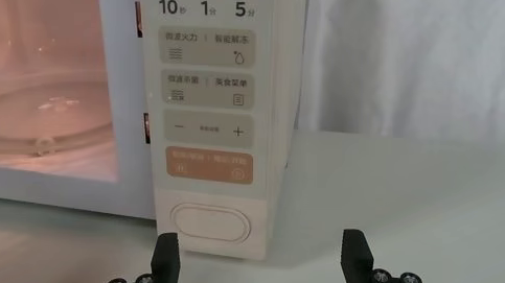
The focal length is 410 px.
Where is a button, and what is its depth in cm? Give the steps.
Location: (196, 219)
Edge pixels: (170, 217), (250, 227)
Apparent span = √((250 - 170)² + (227 - 217)²) = 81 px
True span ≈ 5.8 cm
Depth = focal length × true span / apparent span = 410 × 5.8 / 81 = 29.4 cm
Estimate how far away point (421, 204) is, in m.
0.39
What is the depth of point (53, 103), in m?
0.47
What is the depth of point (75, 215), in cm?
35.8
